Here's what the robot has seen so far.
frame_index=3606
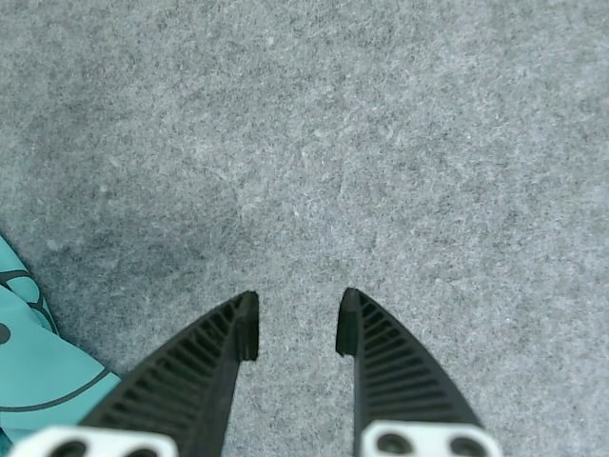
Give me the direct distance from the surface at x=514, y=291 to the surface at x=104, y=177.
208 millimeters
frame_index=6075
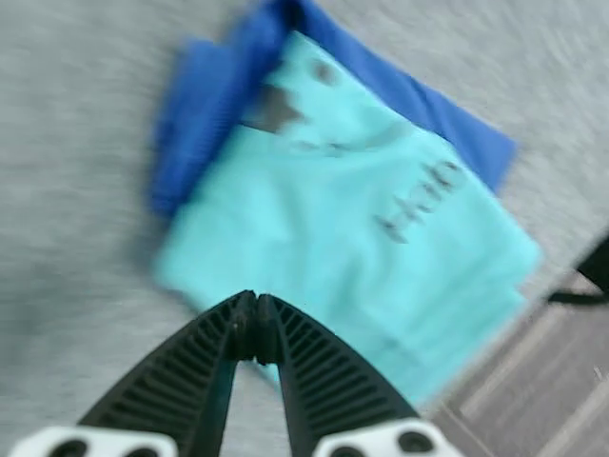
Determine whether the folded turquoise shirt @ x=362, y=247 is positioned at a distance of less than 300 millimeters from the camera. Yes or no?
Yes
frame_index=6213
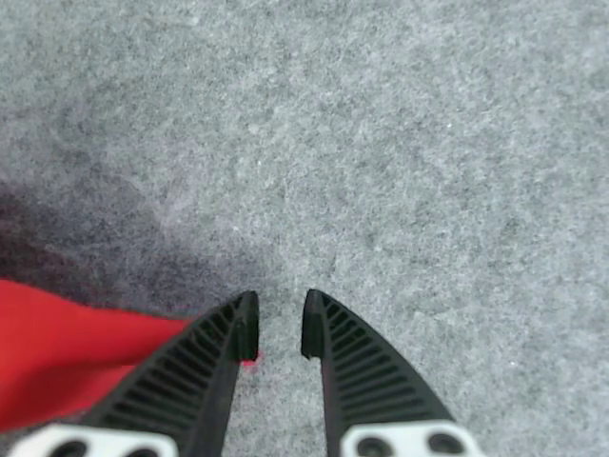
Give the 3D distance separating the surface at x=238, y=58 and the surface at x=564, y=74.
117 millimeters
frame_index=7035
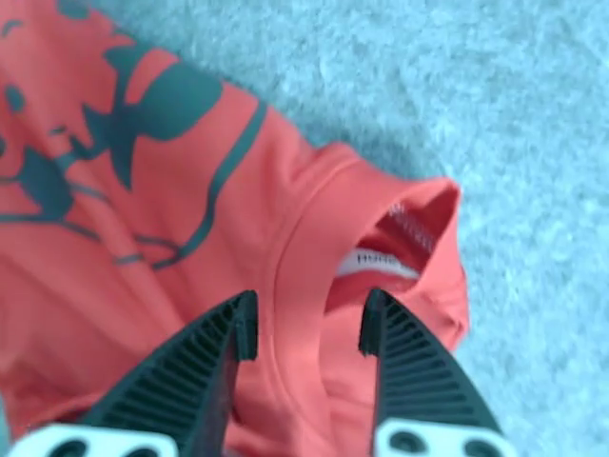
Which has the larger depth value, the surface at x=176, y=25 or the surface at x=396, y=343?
The surface at x=176, y=25
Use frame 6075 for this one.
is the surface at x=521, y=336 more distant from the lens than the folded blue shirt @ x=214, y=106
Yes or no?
Yes
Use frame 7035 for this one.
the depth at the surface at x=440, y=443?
72 millimeters
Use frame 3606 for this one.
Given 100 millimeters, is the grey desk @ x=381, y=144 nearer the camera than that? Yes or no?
No
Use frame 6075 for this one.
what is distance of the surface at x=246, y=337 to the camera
115 millimeters
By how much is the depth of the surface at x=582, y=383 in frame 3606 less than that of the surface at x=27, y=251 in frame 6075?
36 millimeters
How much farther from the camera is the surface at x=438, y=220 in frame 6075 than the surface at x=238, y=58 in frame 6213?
53 millimeters
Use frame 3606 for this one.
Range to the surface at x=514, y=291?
194 millimeters
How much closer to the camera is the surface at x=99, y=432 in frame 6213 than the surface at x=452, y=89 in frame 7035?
80 millimeters
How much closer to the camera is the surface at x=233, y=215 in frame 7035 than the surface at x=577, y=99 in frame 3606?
54 millimeters
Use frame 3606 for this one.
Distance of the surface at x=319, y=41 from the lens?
211 millimeters
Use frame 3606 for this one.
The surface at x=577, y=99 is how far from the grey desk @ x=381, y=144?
87 millimeters
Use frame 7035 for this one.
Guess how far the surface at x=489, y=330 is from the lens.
160 millimeters
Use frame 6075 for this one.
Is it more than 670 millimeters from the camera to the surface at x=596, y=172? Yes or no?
No
